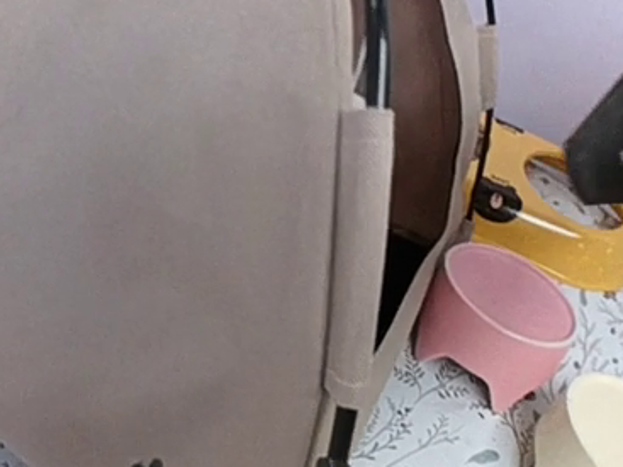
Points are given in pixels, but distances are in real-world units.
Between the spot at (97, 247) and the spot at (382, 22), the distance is 11cm.
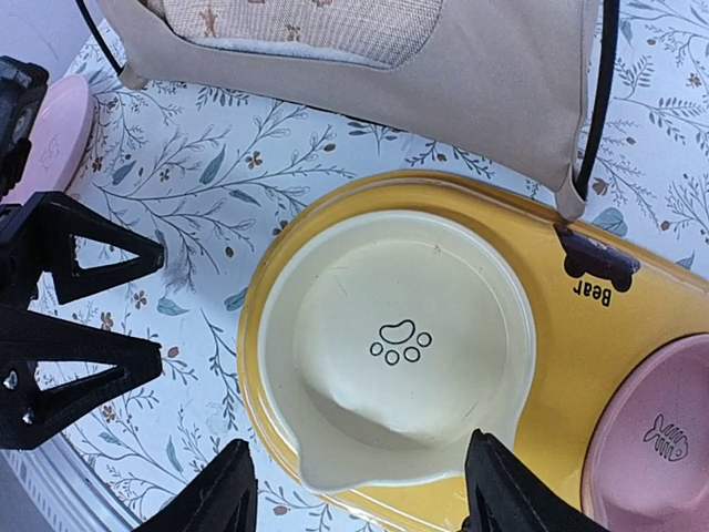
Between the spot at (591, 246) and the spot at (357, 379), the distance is 13cm.
